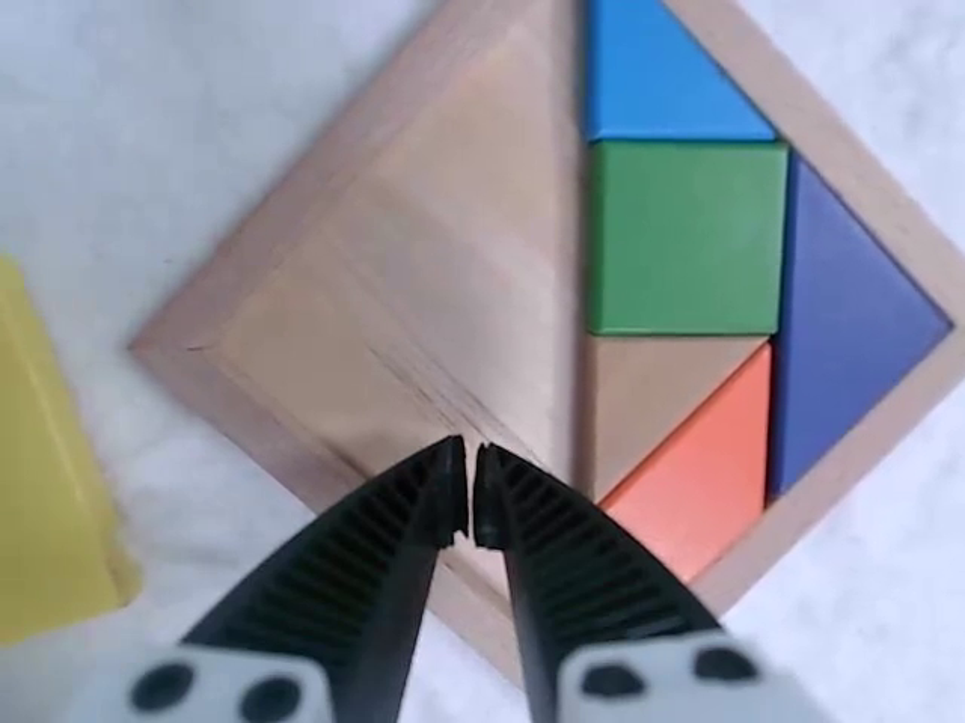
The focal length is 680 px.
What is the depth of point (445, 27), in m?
0.124
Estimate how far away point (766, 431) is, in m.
0.132
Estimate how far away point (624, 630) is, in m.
0.082
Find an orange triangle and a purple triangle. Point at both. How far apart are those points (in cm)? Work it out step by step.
Orange triangle: at (686, 482), depth ≈ 13.2 cm
Purple triangle: at (852, 323), depth ≈ 13.0 cm
Difference across the image ≈ 4.4 cm
Depth difference = 13.2 - 13.0 = 0.2 cm
Straight-line distance = sqrt(difference across the image^2 + depth difference^2) = sqrt(4.4^2 + 0.2^2) = 4.4 cm
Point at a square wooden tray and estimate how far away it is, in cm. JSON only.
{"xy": [410, 271], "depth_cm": 13.0}
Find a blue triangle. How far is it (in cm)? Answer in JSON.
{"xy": [656, 68], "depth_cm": 12.2}
